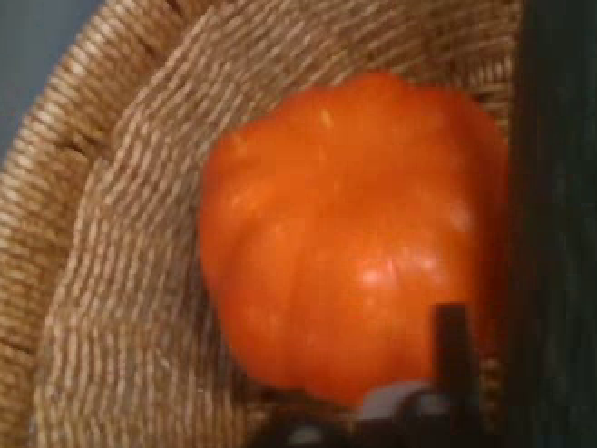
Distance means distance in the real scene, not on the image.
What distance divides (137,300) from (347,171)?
0.071 meters

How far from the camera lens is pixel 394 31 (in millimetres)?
299

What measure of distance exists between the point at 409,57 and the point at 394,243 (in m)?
0.080

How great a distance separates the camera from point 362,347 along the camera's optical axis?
23.7 centimetres

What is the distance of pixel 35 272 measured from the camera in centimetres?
27.1

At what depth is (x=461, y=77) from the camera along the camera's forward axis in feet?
0.980

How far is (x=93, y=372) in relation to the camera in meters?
0.280

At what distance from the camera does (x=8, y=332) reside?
26.4 centimetres

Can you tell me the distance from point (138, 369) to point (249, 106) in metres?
0.075

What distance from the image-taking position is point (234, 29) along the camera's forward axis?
0.956 ft

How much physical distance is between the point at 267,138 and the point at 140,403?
0.076 metres

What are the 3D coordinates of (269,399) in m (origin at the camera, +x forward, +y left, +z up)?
(0.290, 0.007, -0.046)

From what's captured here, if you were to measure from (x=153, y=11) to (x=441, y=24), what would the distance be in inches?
3.05

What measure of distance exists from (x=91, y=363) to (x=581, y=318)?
14.2cm

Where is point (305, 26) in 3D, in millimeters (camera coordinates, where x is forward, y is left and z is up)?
(298, -2, 54)

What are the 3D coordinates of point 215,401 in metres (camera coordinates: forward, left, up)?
(0.291, 0.021, -0.046)

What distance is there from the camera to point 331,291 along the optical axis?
9.38 inches

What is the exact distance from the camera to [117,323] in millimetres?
286
